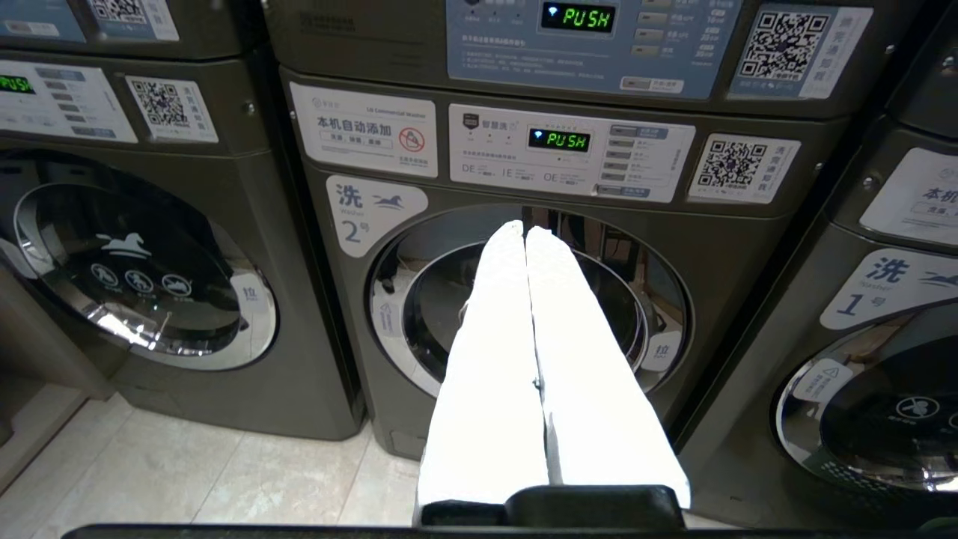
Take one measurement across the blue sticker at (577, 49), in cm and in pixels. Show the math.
True size ~ 27.9 cm
Opposite edges: (447, 49), (724, 49)
Size in the image = 724 - 447 = 277 px
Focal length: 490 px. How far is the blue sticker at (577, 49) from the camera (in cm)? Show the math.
Distance from the camera = focal length * true size / size in the image = 490 * 27.9 / 277 = 49.4 cm
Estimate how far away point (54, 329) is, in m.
1.14
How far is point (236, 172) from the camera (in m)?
0.71
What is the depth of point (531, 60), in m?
0.52
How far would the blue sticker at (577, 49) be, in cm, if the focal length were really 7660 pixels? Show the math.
Distance from the camera = focal length * true size / size in the image = 7660 * 27.9 / 277 = 771.5 cm
